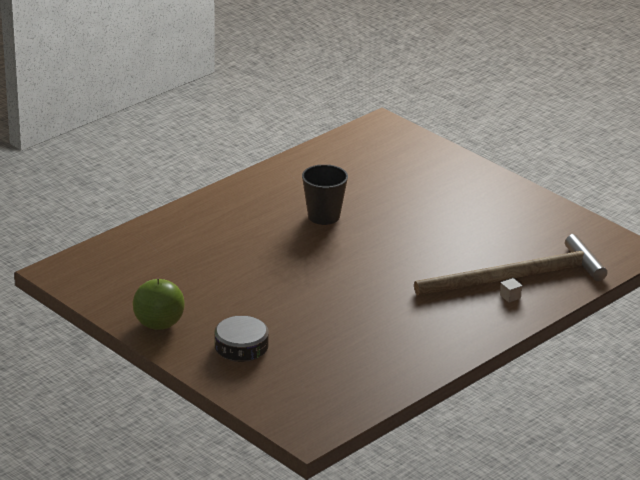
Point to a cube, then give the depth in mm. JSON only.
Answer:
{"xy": [511, 290], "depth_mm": 3443}

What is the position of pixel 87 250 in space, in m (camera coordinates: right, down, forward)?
(-0.392, 0.018, 3.563)

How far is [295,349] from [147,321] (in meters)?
0.238

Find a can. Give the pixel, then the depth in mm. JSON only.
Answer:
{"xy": [241, 338], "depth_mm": 3288}

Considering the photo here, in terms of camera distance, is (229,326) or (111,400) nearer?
(229,326)

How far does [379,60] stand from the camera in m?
5.651

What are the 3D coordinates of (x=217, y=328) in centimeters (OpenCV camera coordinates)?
(-16.1, 13.9, 331.0)

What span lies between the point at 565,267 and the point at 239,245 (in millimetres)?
551

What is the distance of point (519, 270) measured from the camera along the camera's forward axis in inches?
137.84

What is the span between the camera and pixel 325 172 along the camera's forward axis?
3.666m

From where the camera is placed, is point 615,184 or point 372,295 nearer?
point 372,295

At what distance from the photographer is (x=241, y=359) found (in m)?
3.288

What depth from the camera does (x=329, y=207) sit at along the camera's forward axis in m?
3.626

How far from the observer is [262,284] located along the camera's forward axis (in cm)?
348.5

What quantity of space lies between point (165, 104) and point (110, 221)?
0.588 m

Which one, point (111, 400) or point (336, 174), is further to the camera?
point (111, 400)

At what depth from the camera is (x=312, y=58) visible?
18.546 ft

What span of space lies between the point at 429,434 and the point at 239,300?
3.032ft

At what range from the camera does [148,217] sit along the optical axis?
12.002ft
